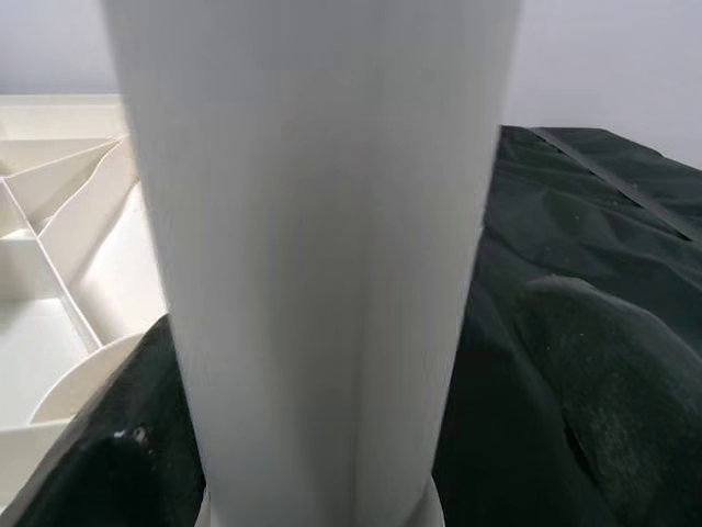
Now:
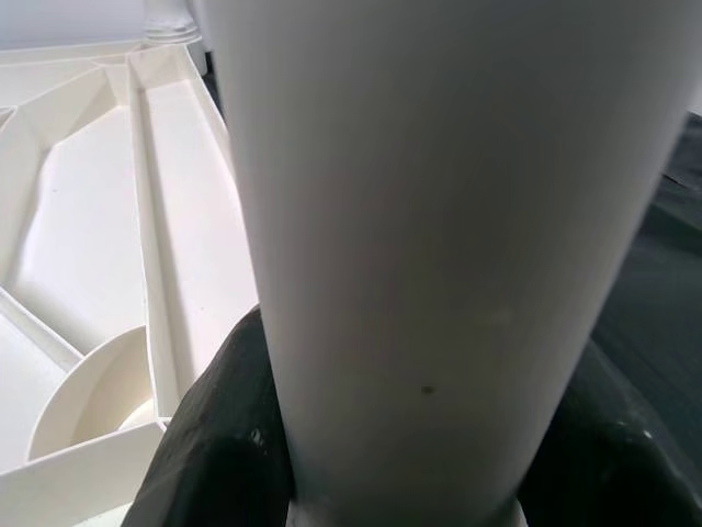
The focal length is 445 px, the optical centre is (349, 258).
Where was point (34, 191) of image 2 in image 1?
[120, 210]
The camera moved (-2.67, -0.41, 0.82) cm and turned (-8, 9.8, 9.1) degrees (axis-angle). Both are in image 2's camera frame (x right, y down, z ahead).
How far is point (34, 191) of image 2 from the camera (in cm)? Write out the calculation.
In image 1: (120, 210)
Lens distortion: small
Corrected for the turn = (120, 210) rotated by (8, -9.8, -9.1) degrees = (-4, 186)
Parallax in x = -4 - 34 = -38 px
Pixels from centre = -4 - 349 = -353 px
Depth = (focal length * move right - pixels from centre * move ahead) / parallax = (445 * (-2.67) - (-353) * 0.82) / (-38) = (-1188.15 - (-289.46)) / (-38) = -898.69 / (-38) = 23.6 cm
